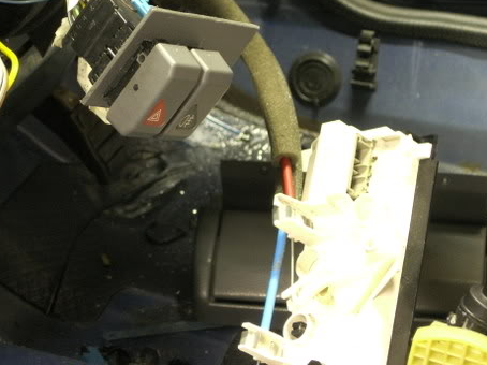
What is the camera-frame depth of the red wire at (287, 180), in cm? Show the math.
Edges: (285, 157), (289, 196)
Real size across the view: about 1.7 cm
Size in the image = sqrt((289 - 285)^2 + (196 - 157)^2) = 39 px
Focal length: about 2230 px
Distance = focal length * real size / size in the image = 2230 * 1.7 / 39 = 97.2 cm
